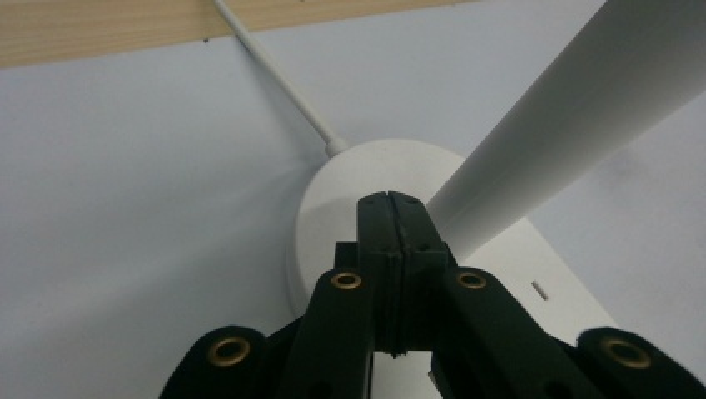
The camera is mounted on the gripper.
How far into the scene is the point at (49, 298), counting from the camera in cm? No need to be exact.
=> 12 cm
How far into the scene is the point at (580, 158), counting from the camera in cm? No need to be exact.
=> 7 cm
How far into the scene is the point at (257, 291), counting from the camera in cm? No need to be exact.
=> 14 cm
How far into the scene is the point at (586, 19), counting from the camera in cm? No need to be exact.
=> 34 cm
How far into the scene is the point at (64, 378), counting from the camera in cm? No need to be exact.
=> 11 cm
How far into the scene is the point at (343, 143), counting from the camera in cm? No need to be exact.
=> 16 cm
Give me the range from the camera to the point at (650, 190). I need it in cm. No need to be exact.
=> 24 cm
